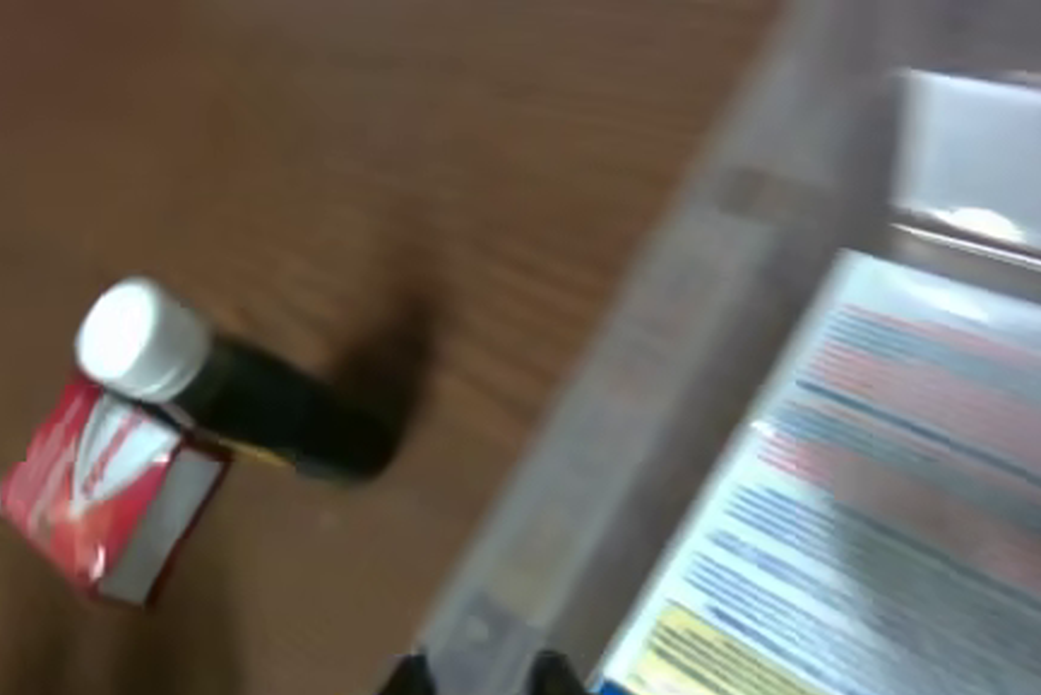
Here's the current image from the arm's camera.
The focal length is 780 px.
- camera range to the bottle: 23.5 centimetres
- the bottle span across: 3.1 centimetres
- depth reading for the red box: 30.6 centimetres
